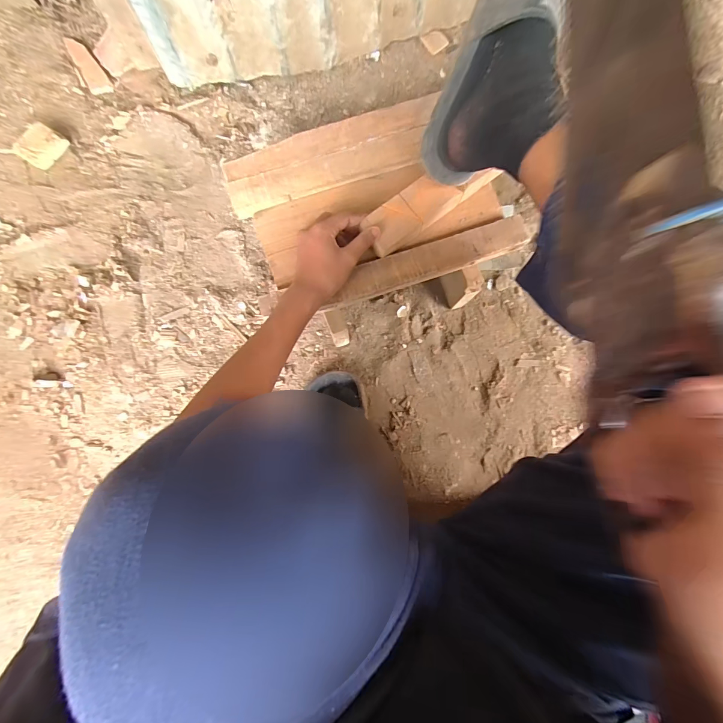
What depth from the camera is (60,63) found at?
0.60m

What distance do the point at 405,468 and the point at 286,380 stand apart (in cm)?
23.6

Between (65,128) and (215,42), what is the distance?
0.30 m

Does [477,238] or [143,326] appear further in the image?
[143,326]

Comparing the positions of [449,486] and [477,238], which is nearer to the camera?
[477,238]

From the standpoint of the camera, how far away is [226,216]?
0.60 m

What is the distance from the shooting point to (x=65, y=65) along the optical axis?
23.71 inches

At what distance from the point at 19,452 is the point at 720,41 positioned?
1.38m

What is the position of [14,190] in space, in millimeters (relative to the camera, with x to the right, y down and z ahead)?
(-582, -287, 593)

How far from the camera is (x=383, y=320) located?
1.930 ft

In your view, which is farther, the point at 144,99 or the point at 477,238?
the point at 144,99

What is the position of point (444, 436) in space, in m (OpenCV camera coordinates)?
(0.133, 0.120, 0.568)

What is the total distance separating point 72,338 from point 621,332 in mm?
716

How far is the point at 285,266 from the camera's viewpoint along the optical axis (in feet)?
1.58

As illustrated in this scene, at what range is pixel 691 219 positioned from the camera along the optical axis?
4.87 inches

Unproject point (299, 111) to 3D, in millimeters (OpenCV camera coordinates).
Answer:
(-107, -433, 612)

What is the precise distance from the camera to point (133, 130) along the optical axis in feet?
1.98

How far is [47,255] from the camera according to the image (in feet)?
1.91

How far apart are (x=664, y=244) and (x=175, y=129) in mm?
737

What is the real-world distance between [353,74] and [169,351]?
1.863 feet

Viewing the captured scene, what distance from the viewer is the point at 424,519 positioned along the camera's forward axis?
1.833 ft
